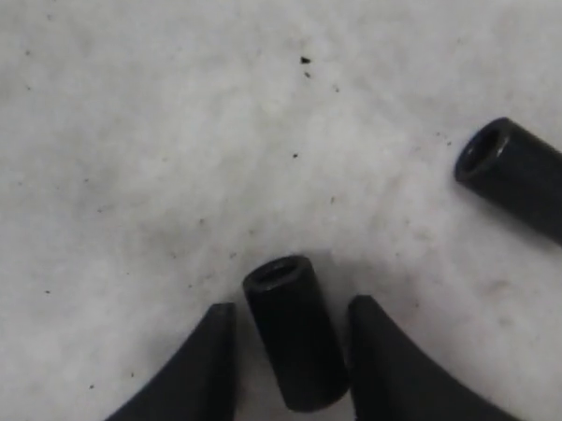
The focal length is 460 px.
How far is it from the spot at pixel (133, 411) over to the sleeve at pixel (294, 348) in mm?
43 millimeters.
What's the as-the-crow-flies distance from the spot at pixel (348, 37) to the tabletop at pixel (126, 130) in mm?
60 millimeters.
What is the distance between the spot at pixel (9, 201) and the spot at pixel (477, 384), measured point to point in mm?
134 millimeters.
